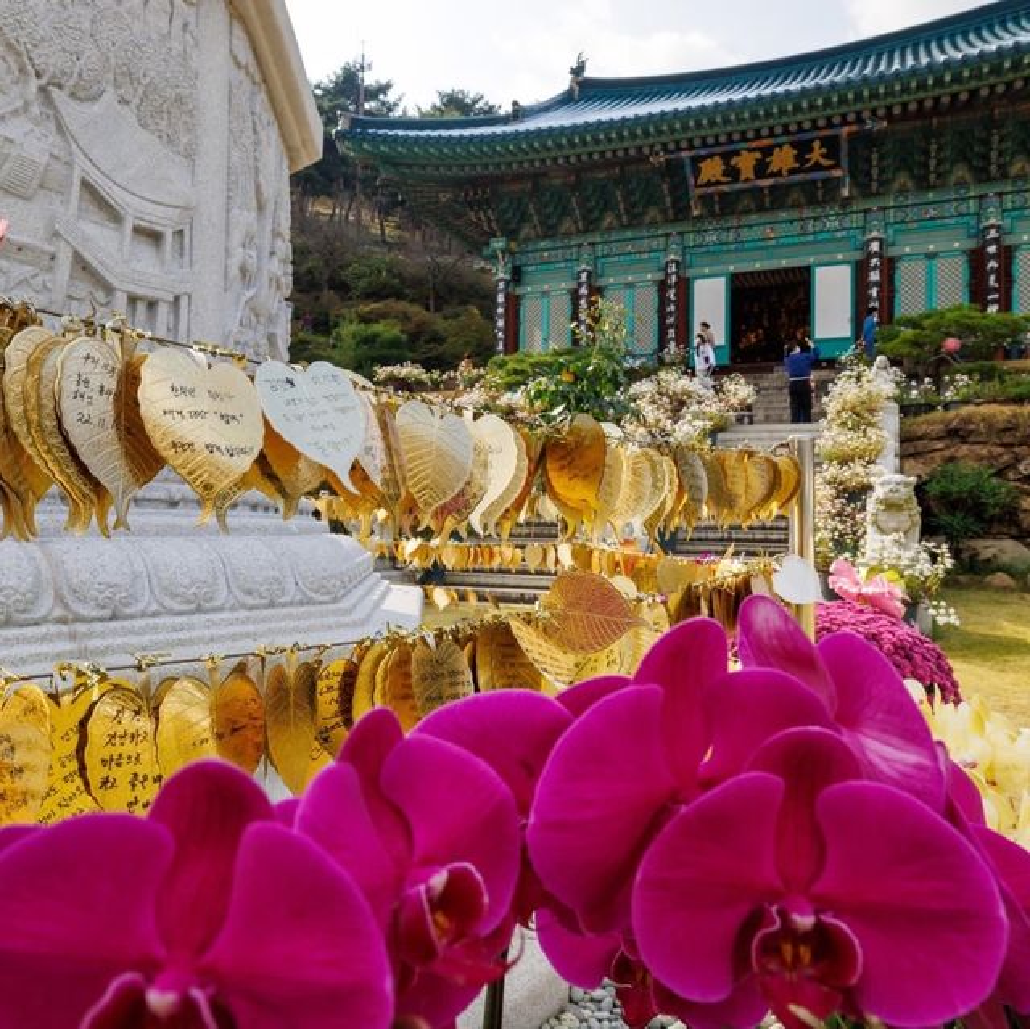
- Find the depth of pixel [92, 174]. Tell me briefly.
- Pixel [92, 174] has a depth from the camera of 3.80 m.
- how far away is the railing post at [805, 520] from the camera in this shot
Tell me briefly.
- From where the picture was taken, the railing post at [805, 520] is about 3.33 m away.
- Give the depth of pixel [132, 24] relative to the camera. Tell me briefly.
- In camera coordinates, pixel [132, 24] has a depth of 3.84 m.
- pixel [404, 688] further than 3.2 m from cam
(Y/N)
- N.
